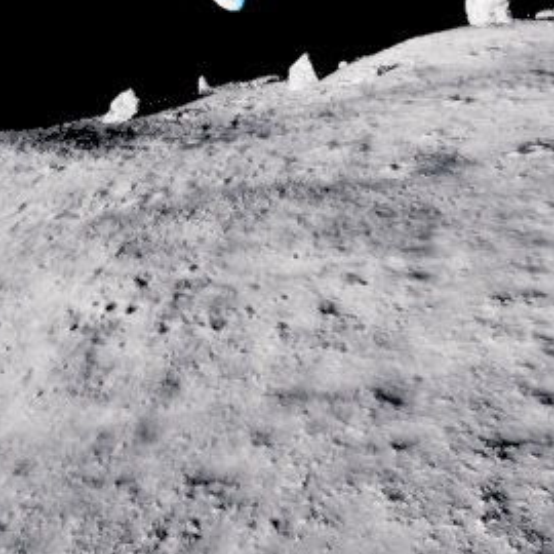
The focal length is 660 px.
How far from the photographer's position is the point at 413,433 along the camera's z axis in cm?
828

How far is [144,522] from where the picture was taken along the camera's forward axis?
8575 mm

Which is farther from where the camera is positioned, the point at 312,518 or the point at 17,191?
the point at 17,191

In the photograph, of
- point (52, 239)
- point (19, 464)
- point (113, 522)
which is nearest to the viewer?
point (113, 522)

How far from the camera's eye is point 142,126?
177 feet

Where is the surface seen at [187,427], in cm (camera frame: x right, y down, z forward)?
(-131, 240, 1077)

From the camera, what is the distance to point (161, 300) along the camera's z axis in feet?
56.5

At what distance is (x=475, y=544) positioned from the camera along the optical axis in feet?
19.8

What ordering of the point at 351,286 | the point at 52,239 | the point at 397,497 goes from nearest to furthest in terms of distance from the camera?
the point at 397,497
the point at 351,286
the point at 52,239

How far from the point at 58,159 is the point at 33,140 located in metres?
7.45

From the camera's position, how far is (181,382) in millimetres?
12465

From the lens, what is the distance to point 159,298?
1744cm

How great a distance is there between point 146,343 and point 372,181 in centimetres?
958

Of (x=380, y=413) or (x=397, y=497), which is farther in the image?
(x=380, y=413)

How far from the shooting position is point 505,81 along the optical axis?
29599mm

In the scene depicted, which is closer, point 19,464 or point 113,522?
point 113,522

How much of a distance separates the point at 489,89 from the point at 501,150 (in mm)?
11040

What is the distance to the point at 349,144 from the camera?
27.2 m

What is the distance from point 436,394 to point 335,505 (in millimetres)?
2408

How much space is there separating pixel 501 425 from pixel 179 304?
400 inches

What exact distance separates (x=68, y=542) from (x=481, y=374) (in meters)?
5.82

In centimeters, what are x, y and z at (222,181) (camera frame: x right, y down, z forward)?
(-196, -387, 2812)

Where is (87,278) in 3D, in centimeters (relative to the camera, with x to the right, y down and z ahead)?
(-543, 8, 2129)
